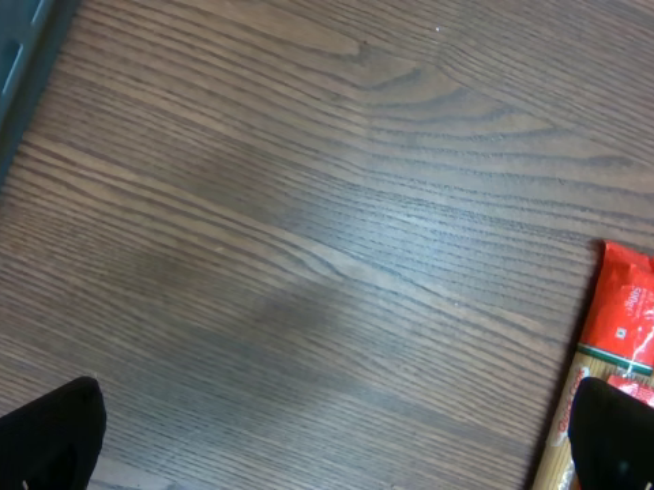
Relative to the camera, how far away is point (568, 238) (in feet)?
0.902

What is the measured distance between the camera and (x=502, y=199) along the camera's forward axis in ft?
0.893

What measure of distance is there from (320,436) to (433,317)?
9.8cm

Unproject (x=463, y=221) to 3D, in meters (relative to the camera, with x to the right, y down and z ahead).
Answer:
(0.084, -0.015, 0.271)

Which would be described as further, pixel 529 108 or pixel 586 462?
pixel 529 108

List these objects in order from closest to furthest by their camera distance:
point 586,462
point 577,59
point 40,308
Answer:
point 586,462 → point 40,308 → point 577,59

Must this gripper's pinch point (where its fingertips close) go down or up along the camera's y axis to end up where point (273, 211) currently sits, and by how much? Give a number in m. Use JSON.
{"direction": "up", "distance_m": 0.054}

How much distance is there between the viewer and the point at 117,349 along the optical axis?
25.7 centimetres

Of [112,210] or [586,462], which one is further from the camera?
[112,210]

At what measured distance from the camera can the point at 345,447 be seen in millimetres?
265

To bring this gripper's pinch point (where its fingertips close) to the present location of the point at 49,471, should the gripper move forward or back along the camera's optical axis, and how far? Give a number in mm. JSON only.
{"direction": "back", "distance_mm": 17}

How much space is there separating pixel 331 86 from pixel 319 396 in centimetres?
18.6

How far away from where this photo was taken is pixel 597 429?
0.081m

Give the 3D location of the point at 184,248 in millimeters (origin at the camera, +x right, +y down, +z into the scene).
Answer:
(-83, 2, 259)

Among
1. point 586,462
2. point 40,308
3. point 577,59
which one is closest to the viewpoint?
point 586,462

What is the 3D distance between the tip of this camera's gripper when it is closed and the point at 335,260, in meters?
0.172

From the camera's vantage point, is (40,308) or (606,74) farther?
(606,74)

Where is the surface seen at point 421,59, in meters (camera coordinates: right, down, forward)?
(0.058, -0.114, 0.270)

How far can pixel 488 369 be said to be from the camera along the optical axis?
27.1cm

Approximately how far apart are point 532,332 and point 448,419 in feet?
0.245

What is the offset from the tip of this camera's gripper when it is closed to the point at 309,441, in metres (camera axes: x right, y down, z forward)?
(-0.010, 0.084, 0.168)

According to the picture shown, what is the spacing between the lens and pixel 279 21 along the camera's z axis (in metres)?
0.264

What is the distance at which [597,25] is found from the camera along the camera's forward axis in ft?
0.911

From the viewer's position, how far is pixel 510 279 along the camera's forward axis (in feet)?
0.893

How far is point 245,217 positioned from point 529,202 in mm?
174

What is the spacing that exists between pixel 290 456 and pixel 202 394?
0.065m

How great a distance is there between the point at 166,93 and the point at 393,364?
21.0 cm
